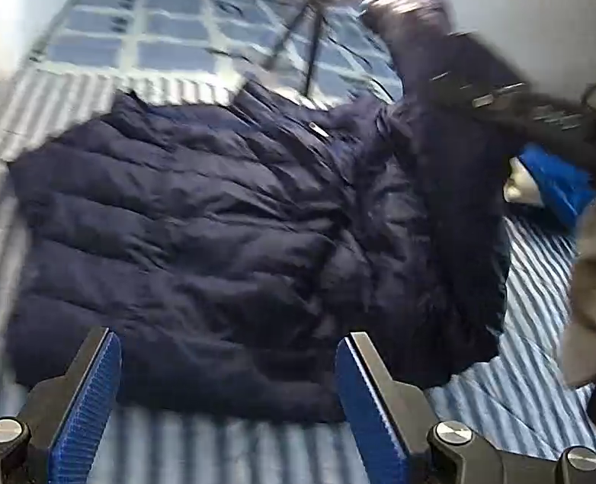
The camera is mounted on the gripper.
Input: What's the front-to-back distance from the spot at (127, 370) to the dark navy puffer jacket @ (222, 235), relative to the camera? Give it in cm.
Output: roughly 10.4 cm
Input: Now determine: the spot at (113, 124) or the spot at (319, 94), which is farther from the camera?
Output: the spot at (319, 94)
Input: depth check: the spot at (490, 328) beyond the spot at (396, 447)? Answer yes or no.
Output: yes
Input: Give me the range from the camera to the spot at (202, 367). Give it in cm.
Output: roughly 29.4 cm
